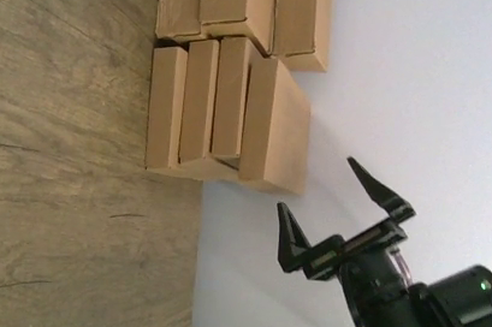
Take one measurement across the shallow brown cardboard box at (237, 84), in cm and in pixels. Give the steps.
Real size ≈ 13.8 cm
Opposite edges: (229, 163), (242, 37)
Size in the image = √((242 − 229)² + (163 − 37)²) = 127 px
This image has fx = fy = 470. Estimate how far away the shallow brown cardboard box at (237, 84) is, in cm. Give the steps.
Depth = focal length × real size / size in the image = 470 × 13.8 / 127 = 51.1 cm
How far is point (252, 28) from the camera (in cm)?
50.3
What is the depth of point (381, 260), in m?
0.47
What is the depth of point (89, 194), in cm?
43.9
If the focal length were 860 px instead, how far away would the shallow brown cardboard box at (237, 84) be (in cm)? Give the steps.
Depth = focal length × real size / size in the image = 860 × 13.8 / 127 = 93.4 cm
